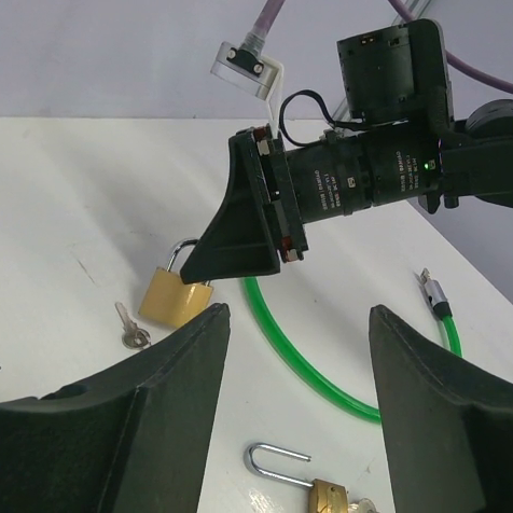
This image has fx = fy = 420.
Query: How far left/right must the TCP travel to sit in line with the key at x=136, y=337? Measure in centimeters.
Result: 12.6 cm to the left, roughly.
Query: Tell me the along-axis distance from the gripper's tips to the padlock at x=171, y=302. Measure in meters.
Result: About 0.111 m, forward only.
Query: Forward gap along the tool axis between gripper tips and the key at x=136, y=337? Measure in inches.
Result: 3.0 in in the pointing direction.
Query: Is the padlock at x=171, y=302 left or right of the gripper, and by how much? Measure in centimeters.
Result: From here, 10.6 cm to the left.
